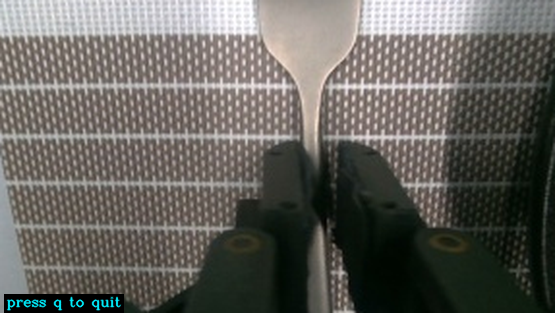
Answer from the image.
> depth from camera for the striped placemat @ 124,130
0.107 m
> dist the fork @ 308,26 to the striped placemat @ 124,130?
0.053 m
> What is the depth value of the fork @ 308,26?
0.095 m
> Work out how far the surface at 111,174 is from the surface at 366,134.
0.067 m
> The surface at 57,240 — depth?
0.118 m
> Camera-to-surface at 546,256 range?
0.090 m
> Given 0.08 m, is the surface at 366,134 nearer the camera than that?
no
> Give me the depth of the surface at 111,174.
0.111 m
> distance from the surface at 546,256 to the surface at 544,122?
0.030 m
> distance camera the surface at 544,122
0.083 m
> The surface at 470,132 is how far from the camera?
0.104 m
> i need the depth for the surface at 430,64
0.100 m
